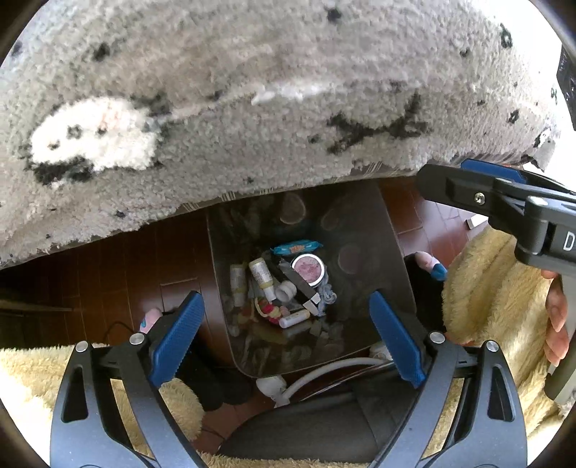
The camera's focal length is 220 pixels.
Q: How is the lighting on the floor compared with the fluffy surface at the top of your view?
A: The floor is darker and in shadow.
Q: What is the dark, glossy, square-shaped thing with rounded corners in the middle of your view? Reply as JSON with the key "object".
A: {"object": "open bin"}
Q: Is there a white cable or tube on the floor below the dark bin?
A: Yes, there is.
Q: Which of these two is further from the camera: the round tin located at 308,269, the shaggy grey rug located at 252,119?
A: The round tin is the more distant one.
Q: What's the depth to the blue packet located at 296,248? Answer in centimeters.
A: About 40.7 cm.
